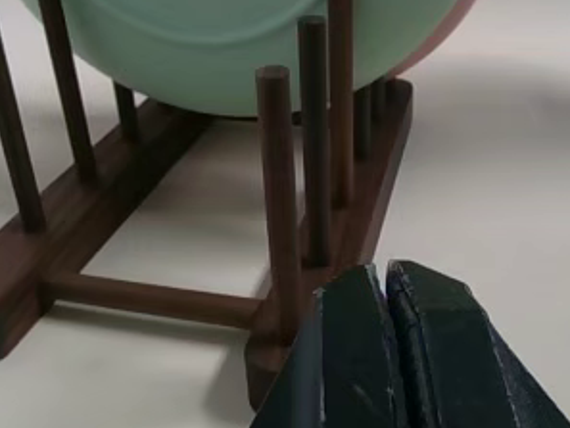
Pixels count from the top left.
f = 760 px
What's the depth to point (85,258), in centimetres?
About 27.6 cm
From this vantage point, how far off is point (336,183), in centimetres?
About 26.8 cm
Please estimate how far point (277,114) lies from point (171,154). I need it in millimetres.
About 170 mm
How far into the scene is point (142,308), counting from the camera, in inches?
About 9.5 in
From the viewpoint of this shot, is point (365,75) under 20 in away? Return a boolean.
True
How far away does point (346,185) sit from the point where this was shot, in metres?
About 0.269 m
